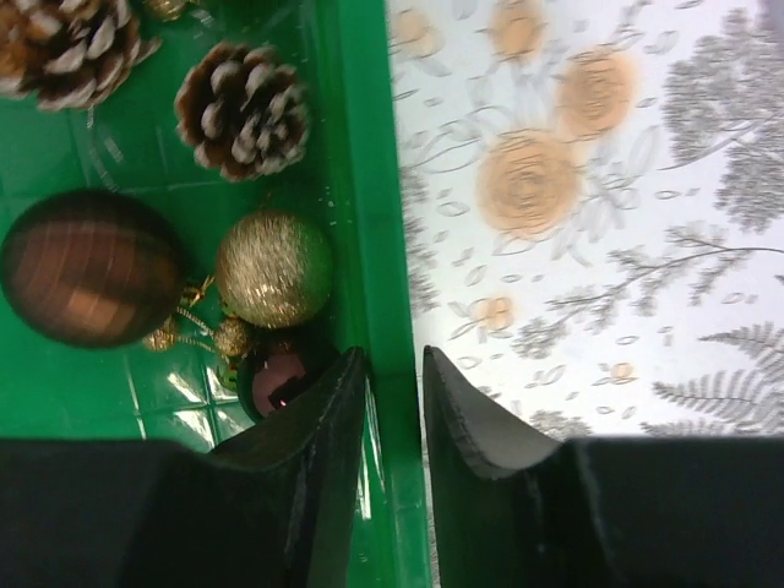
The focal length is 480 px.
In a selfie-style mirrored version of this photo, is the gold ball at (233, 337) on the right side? yes
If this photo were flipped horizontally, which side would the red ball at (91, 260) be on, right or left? right
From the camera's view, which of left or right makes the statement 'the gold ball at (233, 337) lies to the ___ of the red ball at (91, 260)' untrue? left
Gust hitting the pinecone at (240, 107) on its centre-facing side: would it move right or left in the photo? left
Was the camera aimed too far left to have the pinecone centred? no
